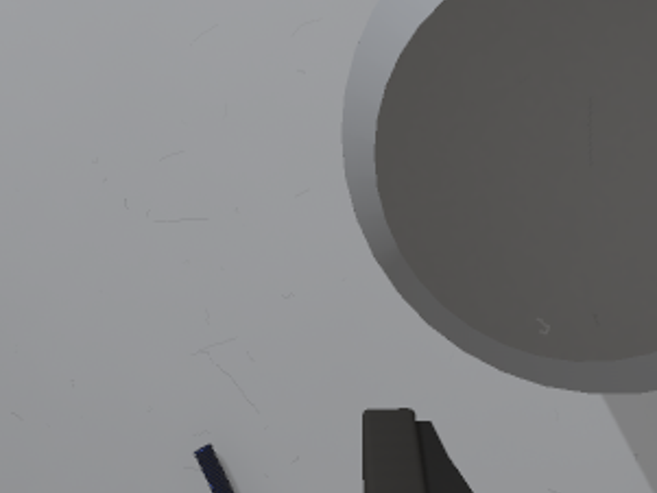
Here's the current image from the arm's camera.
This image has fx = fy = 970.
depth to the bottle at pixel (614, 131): 68 millimeters
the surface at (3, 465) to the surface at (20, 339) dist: 40 millimeters
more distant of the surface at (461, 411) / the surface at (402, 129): The surface at (461, 411)
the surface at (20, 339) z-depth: 300 millimeters
